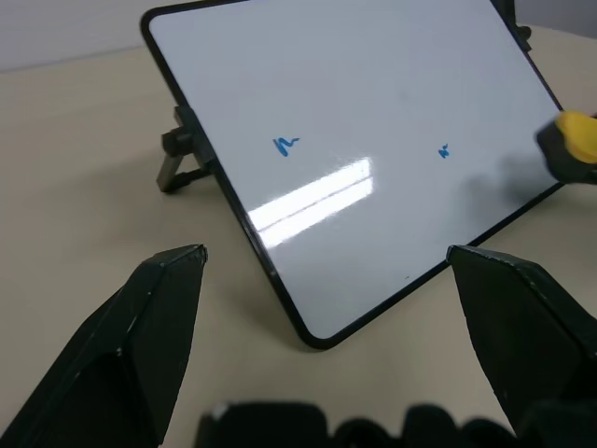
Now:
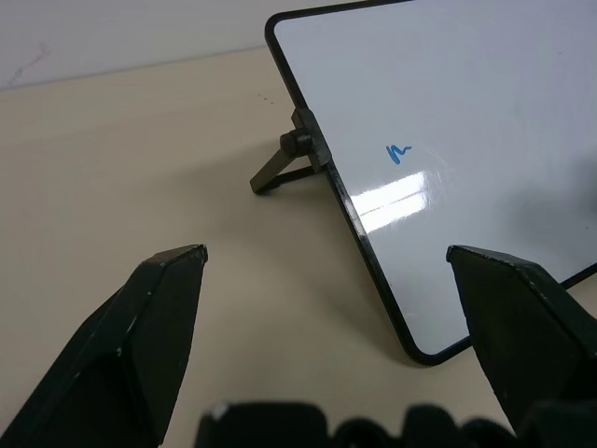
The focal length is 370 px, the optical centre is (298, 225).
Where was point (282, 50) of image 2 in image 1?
[158, 47]
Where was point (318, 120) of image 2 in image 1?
[198, 118]
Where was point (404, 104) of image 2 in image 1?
[291, 95]
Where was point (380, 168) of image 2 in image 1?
[268, 161]
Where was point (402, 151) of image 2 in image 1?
[290, 143]
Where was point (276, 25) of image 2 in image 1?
[151, 22]
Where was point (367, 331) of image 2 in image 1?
[271, 322]
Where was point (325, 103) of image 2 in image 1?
[207, 99]
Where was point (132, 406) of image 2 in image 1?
on the gripper
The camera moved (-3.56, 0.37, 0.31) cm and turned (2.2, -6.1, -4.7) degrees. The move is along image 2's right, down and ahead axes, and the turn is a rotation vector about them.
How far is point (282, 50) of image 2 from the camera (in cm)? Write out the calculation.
Same point in image 1: (158, 47)
Lens distortion: small
With the camera's turn undone = (158, 47) rotated by (-2.2, 6.1, 4.7) degrees = (217, 61)
Parallax in x = 217 - 282 = -65 px
Pixels from centre = 217 - 298 = -81 px
Depth = (focal length · move right - pixels from centre · move ahead) / parallax = (370 · (-3.56) - (-81) · 0.31) / (-65) = (-1317.2 - (-25.11)) / (-65) = -1292.09 / (-65) = 19.9 cm
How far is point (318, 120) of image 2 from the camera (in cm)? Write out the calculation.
Same point in image 1: (198, 118)
Lens distortion: small
With the camera's turn undone = (198, 118) rotated by (-2.2, 6.1, 4.7) degrees = (248, 129)
Parallax in x = 248 - 318 = -70 px
Pixels from centre = 248 - 298 = -50 px
Depth = (focal length · move right - pixels from centre · move ahead) / parallax = (370 · (-3.56) - (-50) · 0.31) / (-70) = (-1317.2 - (-15.5)) / (-70) = -1301.7 / (-70) = 18.6 cm
